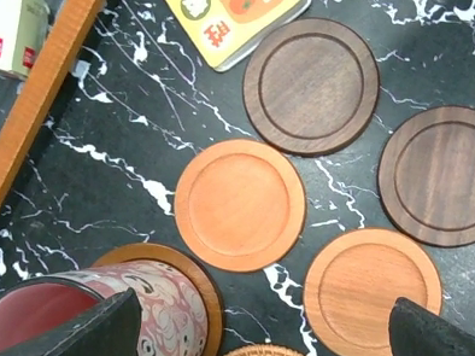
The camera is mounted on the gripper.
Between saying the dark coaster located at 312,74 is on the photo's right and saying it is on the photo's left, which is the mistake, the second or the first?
The second.
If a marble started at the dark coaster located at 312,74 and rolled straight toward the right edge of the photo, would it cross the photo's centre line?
No.
